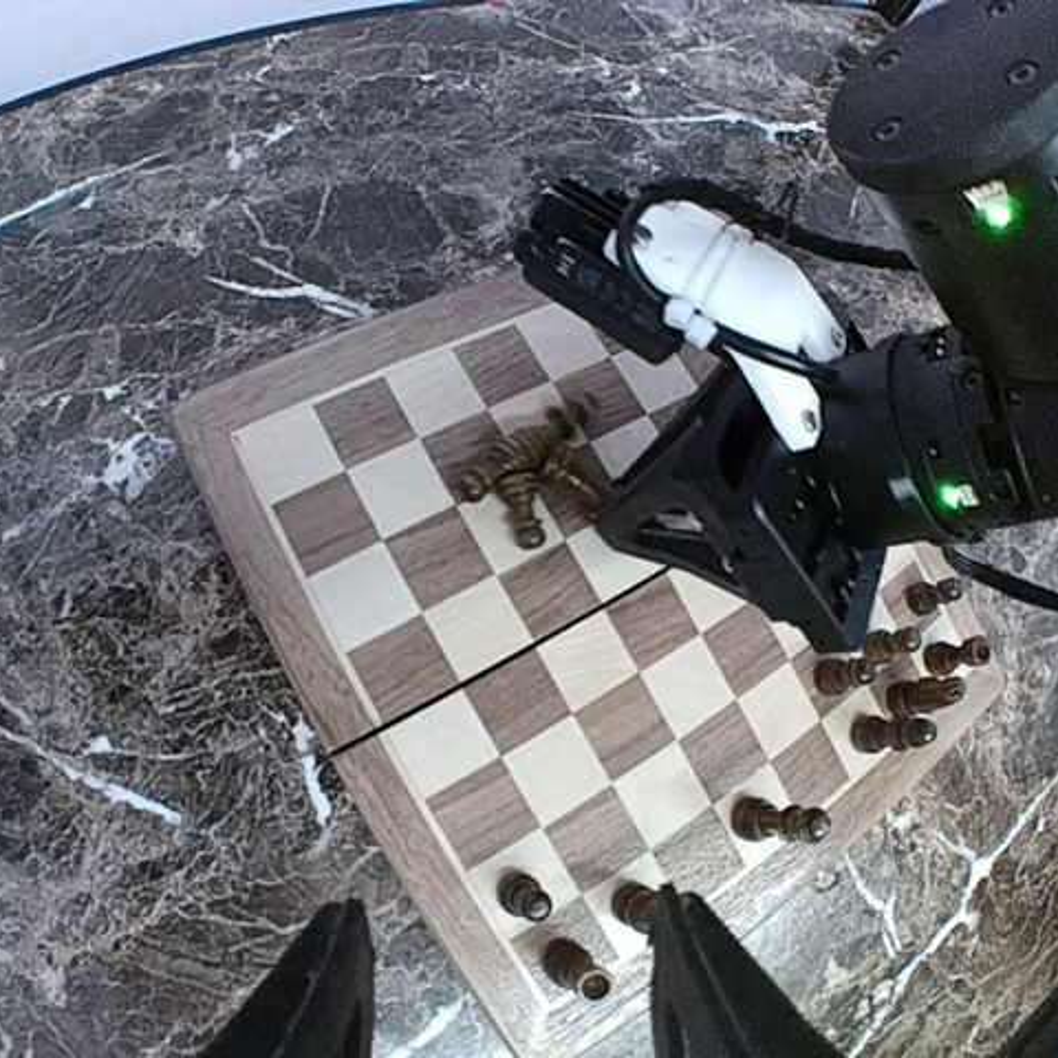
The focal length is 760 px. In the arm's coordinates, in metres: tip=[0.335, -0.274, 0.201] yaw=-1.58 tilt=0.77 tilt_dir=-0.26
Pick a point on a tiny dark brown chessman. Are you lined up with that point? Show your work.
Tiny dark brown chessman: at (569, 968)
Where the gripper would land if it went straight down: (398, 840)
Gap right in the image ≈ 0.056 m
Gap up in the image ≈ -0.047 m
Image right, in the arm's axes = (cos(yaw), sin(yaw)) = (cos(-1.58), sin(-1.58)) = (-0.009, -1.000)
Image up, in the arm's axes = (-sin(yaw), cos(yaw)) = (1.000, -0.009)
Move = gap right * image right + gap up * image up = 0.056 * (-0.009, -1.000) + (-0.047) * (1.000, -0.009) = (-0.048, -0.056) m
Target = tip + move = (0.335, -0.274) + (-0.048, -0.056) = (0.287, -0.330) m
Distance to move = sqrt((-0.048)^2 + (-0.056)^2) = 0.074 m
Lined up (within 0.02 m)? 0.074 >= 0.02, so no
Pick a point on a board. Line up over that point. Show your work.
Board: at (560, 710)
Where the gripper would land if it went straight down: (398, 840)
Gap right in the image ≈ 0.058 m
Gap up in the image ≈ 0.045 m
Image right, in the arm's axes = (cos(yaw), sin(yaw)) = (cos(-1.58), sin(-1.58)) = (-0.009, -1.000)
Image up, in the arm's axes = (-sin(yaw), cos(yaw)) = (1.000, -0.009)
Move = gap right * image right + gap up * image up = 0.058 * (-0.009, -1.000) + 0.045 * (1.000, -0.009) = (0.044, -0.058) m
Target = tip + move = (0.335, -0.274) + (0.044, -0.058) = (0.379, -0.332) m
Distance to move = sqrt(0.044^2 + (-0.058)^2) = 0.073 m
Lined up before the move (within 0.02 m)? 0.073 >= 0.02, so no
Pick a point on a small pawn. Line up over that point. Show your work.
Small pawn: at (873, 732)
Where the gripper would land if it went straight down: (398, 840)
Gap right in the image ≈ 0.191 m
Gap up in the image ≈ 0.029 m
Image right, in the arm's axes = (cos(yaw), sin(yaw)) = (cos(-1.58), sin(-1.58)) = (-0.009, -1.000)
Image up, in the arm's axes = (-sin(yaw), cos(yaw)) = (1.000, -0.009)
Move = gap right * image right + gap up * image up = 0.191 * (-0.009, -1.000) + 0.029 * (1.000, -0.009) = (0.027, -0.191) m
Target = tip + move = (0.335, -0.274) + (0.027, -0.191) = (0.362, -0.465) m
Distance to move = sqrt(0.027^2 + (-0.191)^2) = 0.193 m
Lined up before the move (within 0.02 m)? 0.193 >= 0.02, so no
